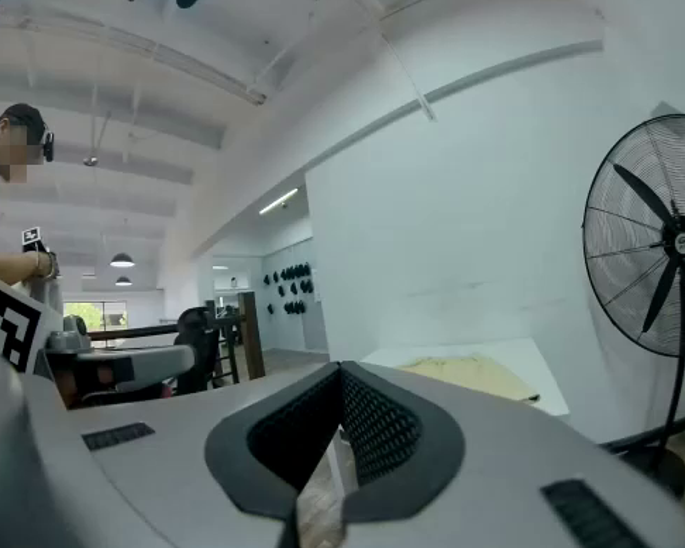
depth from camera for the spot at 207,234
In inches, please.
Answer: I'd estimate 109.7 in.
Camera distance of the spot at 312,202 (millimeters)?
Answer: 1551 mm.
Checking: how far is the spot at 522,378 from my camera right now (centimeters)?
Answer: It's roughly 48.9 cm from the lens.
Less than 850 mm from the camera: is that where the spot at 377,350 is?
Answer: no
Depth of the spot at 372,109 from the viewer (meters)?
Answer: The spot at 372,109 sits about 1.145 m away.
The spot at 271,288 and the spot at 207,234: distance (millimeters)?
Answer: About 2164 mm.
